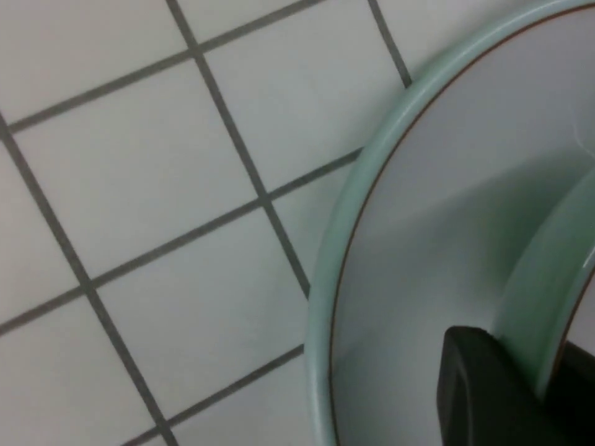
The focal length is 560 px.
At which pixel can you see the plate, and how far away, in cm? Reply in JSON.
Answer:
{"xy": [409, 248], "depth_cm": 13.3}

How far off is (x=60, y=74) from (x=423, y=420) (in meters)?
0.117

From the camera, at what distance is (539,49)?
0.441ft

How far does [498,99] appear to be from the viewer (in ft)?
0.441

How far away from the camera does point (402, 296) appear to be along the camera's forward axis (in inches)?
5.30

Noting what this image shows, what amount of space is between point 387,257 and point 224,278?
0.039 metres

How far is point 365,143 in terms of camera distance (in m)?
0.140

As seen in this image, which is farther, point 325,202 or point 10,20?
point 325,202

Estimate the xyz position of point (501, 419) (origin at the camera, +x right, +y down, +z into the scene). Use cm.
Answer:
(3.1, 3.1, 8.8)

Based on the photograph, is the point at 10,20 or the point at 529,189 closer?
the point at 10,20

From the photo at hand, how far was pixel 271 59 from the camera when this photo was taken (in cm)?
13.2

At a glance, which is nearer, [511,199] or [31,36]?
[31,36]

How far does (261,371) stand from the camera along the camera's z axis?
13.6 centimetres

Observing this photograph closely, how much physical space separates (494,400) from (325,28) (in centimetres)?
9.0

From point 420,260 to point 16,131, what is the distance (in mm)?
95

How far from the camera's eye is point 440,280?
0.450 feet

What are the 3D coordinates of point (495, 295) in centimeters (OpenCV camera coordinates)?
(5.0, 1.8, 14.3)

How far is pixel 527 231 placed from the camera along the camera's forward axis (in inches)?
5.65
